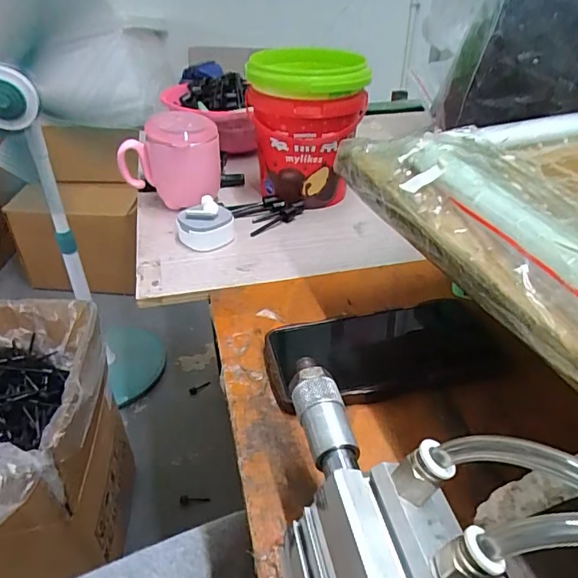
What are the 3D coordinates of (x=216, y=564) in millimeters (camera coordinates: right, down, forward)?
(-61, 233, 405)

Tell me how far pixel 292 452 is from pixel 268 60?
1.335 ft

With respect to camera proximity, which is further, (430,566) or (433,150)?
(433,150)

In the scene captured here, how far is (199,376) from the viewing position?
132.8 centimetres

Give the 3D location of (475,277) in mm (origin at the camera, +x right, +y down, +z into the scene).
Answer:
(85, -5, 219)

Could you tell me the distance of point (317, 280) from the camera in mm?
447

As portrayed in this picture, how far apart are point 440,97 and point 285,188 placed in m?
0.190

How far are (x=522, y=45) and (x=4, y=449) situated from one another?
0.718m

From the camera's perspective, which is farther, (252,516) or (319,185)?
(319,185)

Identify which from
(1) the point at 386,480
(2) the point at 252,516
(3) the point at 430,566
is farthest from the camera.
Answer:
(2) the point at 252,516

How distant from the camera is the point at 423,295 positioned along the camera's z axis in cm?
41.4

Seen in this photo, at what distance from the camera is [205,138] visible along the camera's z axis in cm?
51.2

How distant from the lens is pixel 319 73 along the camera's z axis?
48.5cm

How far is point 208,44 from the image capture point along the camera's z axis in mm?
1810

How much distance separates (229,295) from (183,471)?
798 millimetres

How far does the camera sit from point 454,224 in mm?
250

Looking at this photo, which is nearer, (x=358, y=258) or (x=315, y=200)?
(x=358, y=258)

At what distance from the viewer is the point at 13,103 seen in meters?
0.839

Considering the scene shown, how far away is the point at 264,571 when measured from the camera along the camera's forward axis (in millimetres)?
240

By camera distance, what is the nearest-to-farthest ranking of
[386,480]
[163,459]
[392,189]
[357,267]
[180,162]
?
[386,480], [392,189], [357,267], [180,162], [163,459]

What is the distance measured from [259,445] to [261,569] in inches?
2.86

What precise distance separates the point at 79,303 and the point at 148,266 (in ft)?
1.495

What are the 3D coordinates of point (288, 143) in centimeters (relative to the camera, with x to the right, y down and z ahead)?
(0.0, -15.9, 52.3)
